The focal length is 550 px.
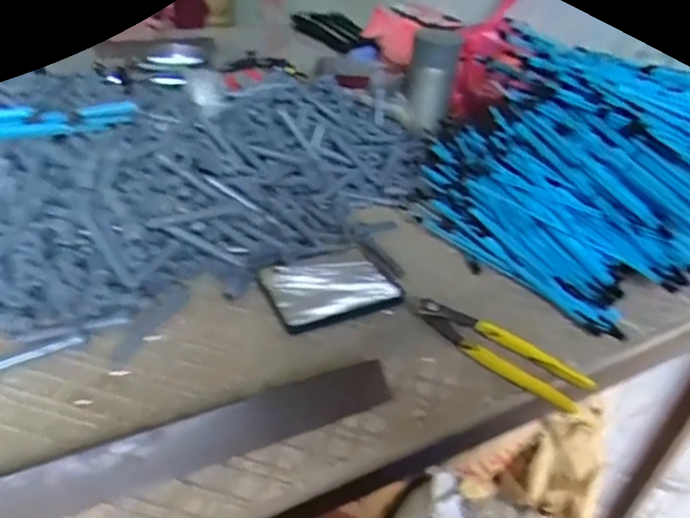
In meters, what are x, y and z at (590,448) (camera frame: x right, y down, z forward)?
(0.402, 0.310, 0.899)

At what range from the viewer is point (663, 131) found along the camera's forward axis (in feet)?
1.796

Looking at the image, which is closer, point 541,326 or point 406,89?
point 541,326

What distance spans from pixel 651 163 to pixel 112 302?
1.746ft

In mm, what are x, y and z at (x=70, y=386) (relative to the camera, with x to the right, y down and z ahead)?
(-216, 100, 433)

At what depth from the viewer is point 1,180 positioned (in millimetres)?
529

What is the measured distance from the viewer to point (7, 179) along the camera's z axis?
20.91 inches

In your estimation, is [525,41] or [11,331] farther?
[525,41]

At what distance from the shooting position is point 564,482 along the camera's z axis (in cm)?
92.4

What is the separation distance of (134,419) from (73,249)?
0.633ft

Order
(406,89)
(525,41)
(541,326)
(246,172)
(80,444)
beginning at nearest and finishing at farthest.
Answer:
(80,444), (541,326), (246,172), (525,41), (406,89)

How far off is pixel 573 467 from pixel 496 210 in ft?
1.804

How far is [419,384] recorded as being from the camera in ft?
1.511

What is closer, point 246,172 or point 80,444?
point 80,444

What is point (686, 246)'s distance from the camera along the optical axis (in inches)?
20.61

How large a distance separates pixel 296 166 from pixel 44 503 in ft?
1.437

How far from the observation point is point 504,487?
928 mm

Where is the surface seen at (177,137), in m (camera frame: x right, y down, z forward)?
(-0.192, -0.139, 0.627)

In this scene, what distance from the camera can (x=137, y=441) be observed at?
0.368 metres

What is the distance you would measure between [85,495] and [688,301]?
0.566 meters

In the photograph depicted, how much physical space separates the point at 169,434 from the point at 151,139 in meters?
0.365

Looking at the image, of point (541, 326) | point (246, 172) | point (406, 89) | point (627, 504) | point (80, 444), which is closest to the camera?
point (80, 444)

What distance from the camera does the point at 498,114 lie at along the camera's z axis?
0.639 meters
